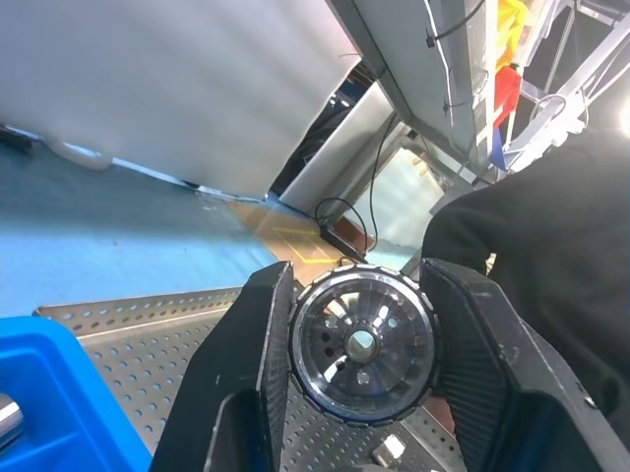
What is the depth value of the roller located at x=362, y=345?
About 0.082 meters.
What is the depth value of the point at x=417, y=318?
About 0.084 meters.
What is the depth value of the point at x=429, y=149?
About 1.229 meters.
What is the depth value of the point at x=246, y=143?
About 0.802 meters.
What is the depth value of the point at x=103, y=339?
About 0.319 meters.
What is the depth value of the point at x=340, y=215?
About 1.228 meters.
